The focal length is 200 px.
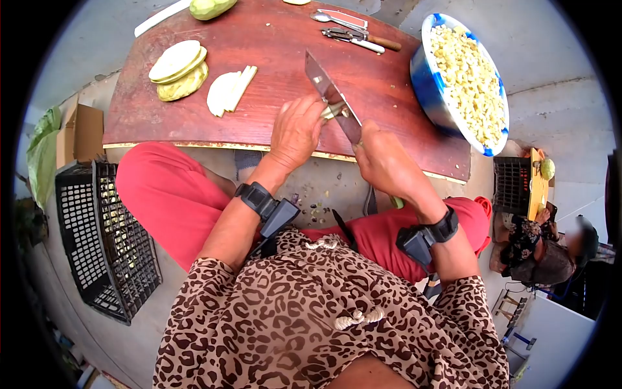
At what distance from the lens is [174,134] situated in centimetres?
29.1

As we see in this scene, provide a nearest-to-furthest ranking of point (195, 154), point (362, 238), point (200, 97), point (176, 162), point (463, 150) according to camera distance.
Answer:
point (176, 162) → point (200, 97) → point (362, 238) → point (463, 150) → point (195, 154)

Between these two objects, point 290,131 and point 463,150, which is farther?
point 463,150

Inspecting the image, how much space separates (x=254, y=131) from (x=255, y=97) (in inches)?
2.67

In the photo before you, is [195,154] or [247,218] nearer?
[247,218]

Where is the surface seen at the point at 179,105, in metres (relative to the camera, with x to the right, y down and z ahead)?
(-0.268, -0.184, 0.282)

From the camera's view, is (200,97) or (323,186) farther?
(323,186)

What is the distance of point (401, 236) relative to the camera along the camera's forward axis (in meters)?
0.25

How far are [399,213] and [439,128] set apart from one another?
252mm

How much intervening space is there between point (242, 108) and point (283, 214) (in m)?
0.21

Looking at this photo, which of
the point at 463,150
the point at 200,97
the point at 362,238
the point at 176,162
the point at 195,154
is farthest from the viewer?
the point at 195,154

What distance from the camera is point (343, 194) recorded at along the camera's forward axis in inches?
26.76

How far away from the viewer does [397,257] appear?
353mm

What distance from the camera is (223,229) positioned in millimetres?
265

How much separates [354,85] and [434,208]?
0.29 m

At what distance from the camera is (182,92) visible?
0.865 ft

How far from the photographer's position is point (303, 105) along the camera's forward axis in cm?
28.8

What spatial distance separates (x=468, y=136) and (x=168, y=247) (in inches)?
22.97

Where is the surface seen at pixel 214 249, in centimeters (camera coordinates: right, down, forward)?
(-14.9, 7.0, 25.2)

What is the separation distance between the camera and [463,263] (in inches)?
9.15

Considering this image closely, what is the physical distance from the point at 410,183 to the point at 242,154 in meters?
0.48

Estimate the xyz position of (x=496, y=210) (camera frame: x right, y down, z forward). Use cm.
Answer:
(116.9, 6.4, 90.9)

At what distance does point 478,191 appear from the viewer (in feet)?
2.80
